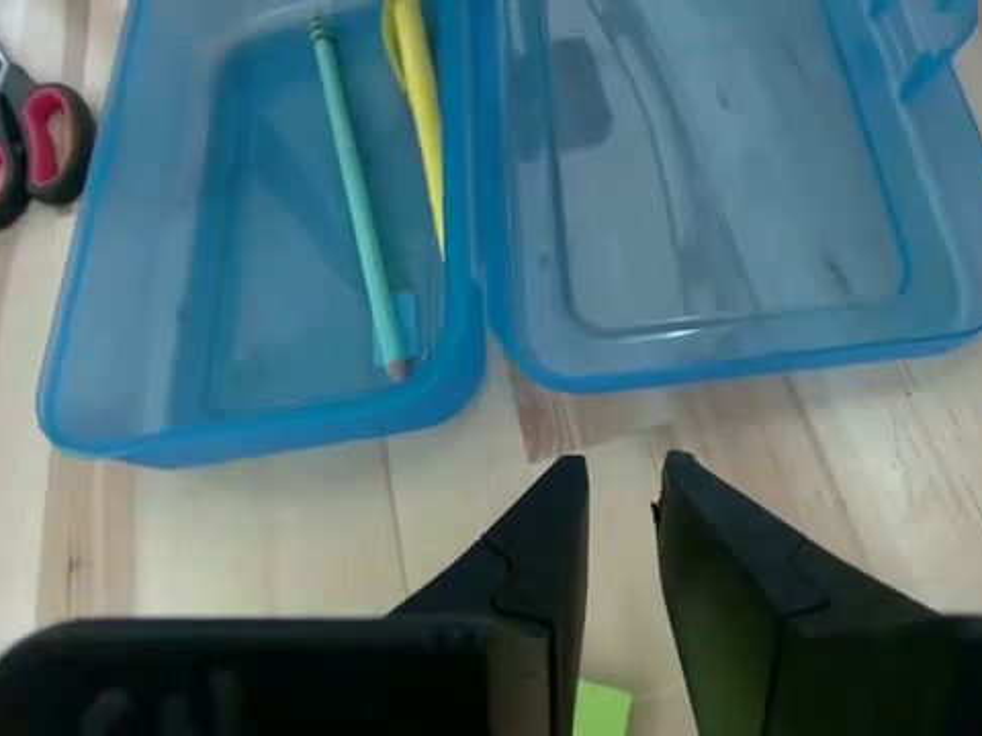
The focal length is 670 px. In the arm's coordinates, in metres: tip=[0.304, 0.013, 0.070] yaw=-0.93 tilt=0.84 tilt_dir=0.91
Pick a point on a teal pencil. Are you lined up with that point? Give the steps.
Teal pencil: pixel (336, 101)
Spot straight below the gripper: (670, 560)
Error right in the image ≈ -0.114 m
Error up in the image ≈ 0.176 m
Image right, in the arm's axes = (cos(yaw), sin(yaw)) = (cos(-0.93), sin(-0.93)) = (0.598, -0.802)
Image up, in the arm's axes = (-sin(yaw), cos(yaw)) = (0.802, 0.598)
Move = error right × image right + error up × image up = -0.114 × (0.598, -0.802) + 0.176 × (0.802, 0.598) = (0.073, 0.197) m
Target = tip + move = (0.304, 0.013) + (0.073, 0.197) = (0.377, 0.210) m
Distance to move = √(0.073² + 0.197²) = 0.210 m
Lined up (within 0.02 m)? 0.210 ≥ 0.02, so no
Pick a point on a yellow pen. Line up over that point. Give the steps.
Yellow pen: pixel (404, 37)
Spot straight below the gripper: (670, 560)
Error right in the image ≈ -0.085 m
Error up in the image ≈ 0.194 m
Image right, in the arm's axes = (cos(yaw), sin(yaw)) = (cos(-0.93), sin(-0.93)) = (0.598, -0.802)
Image up, in the arm's axes = (-sin(yaw), cos(yaw)) = (0.802, 0.598)
Move = error right × image right + error up × image up = -0.085 × (0.598, -0.802) + 0.194 × (0.802, 0.598) = (0.105, 0.184) m
Target = tip + move = (0.304, 0.013) + (0.105, 0.184) = (0.409, 0.197) m
Distance to move = √(0.105² + 0.184²) = 0.212 m
Lined up before moving (within 0.02 m)? 0.212 ≥ 0.02, so no
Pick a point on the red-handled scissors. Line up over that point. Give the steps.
Red-handled scissors: pixel (27, 160)
Spot straight below the gripper: (670, 560)
Error right in the image ≈ -0.270 m
Error up in the image ≈ 0.180 m
Image right, in the arm's axes = (cos(yaw), sin(yaw)) = (cos(-0.93), sin(-0.93)) = (0.598, -0.802)
Image up, in the arm's axes = (-sin(yaw), cos(yaw)) = (0.802, 0.598)
Move = error right × image right + error up × image up = -0.270 × (0.598, -0.802) + 0.180 × (0.802, 0.598) = (-0.017, 0.324) m
Target = tip + move = (0.304, 0.013) + (-0.017, 0.324) = (0.287, 0.337) m
Distance to move = √((-0.017)² + 0.324²) = 0.324 m
Lined up before moving (within 0.02 m)? 0.324 ≥ 0.02, so no
